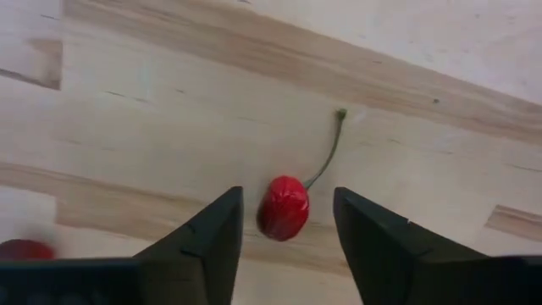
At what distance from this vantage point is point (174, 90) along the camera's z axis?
0.10 m

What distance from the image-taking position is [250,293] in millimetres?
135

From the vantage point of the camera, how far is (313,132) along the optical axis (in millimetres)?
109

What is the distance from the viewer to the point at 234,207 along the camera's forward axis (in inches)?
3.33

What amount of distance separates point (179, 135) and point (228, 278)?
2.20 inches

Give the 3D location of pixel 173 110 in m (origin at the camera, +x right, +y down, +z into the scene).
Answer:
(-0.036, -0.016, 0.103)

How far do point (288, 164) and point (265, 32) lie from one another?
51 millimetres

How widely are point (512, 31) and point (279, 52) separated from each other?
0.280ft

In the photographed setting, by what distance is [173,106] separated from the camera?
103 millimetres

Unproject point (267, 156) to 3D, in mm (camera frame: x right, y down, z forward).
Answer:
(-1, 2, 111)

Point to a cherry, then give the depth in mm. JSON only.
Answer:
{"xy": [283, 207], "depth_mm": 105}

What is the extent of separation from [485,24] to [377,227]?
0.09 metres

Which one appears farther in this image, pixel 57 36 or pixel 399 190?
pixel 399 190

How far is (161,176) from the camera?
11.2 centimetres

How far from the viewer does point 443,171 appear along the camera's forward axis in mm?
117

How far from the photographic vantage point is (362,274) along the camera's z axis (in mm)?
84

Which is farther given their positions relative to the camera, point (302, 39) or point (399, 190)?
point (399, 190)
